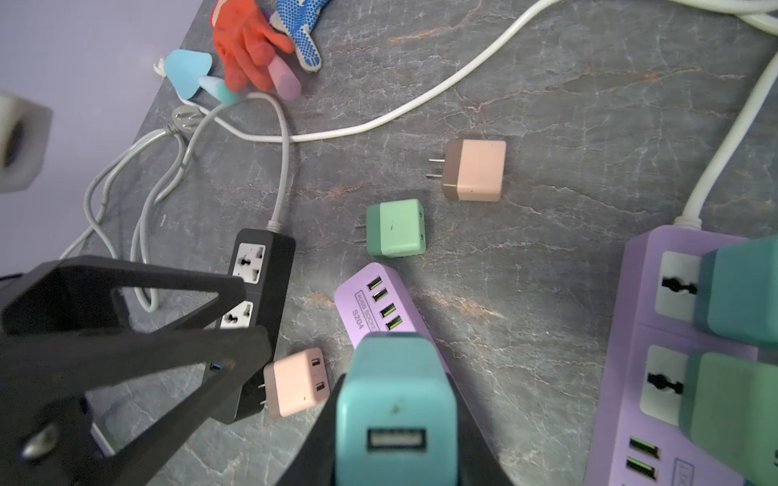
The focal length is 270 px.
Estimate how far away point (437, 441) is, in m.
0.06
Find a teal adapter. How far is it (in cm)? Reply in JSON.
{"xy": [395, 414], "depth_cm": 6.1}
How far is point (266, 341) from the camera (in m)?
0.12
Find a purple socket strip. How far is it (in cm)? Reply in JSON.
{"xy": [641, 328], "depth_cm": 15.1}
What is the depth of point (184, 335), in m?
0.10
